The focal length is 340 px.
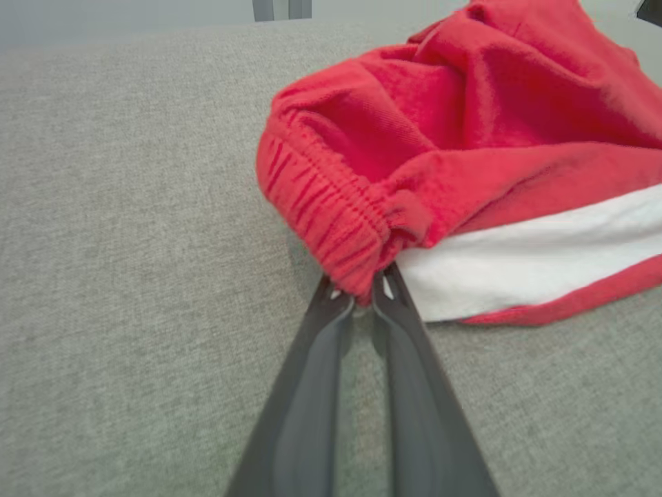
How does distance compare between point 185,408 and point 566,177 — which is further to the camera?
point 566,177

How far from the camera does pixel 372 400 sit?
10.4cm

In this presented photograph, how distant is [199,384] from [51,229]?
8.9 centimetres

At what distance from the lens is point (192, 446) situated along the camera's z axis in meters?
0.10

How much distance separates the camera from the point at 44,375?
0.10 m

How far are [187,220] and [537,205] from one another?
13.6 cm

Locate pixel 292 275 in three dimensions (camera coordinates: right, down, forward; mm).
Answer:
(-14, 10, 126)

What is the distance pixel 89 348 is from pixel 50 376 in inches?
0.49

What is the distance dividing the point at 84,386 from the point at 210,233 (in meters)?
0.06

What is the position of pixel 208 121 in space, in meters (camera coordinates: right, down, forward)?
(-0.063, -0.067, 0.176)

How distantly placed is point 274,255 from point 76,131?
126 mm

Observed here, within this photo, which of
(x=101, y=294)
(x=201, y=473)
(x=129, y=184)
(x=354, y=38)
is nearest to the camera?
(x=201, y=473)

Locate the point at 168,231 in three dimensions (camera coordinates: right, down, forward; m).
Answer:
(-0.063, -0.007, 0.134)

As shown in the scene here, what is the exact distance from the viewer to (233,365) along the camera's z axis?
10.8 centimetres

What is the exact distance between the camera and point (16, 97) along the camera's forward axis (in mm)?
187

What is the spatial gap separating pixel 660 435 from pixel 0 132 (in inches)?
12.09

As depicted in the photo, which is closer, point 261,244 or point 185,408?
point 185,408

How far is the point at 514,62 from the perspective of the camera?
0.394 ft

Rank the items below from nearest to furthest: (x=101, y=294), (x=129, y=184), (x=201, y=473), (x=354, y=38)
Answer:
1. (x=201, y=473)
2. (x=101, y=294)
3. (x=129, y=184)
4. (x=354, y=38)

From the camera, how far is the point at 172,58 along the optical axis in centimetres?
22.0

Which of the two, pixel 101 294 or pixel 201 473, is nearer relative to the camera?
pixel 201 473

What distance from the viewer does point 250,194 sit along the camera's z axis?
14.6 centimetres

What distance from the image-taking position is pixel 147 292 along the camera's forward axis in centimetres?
12.0
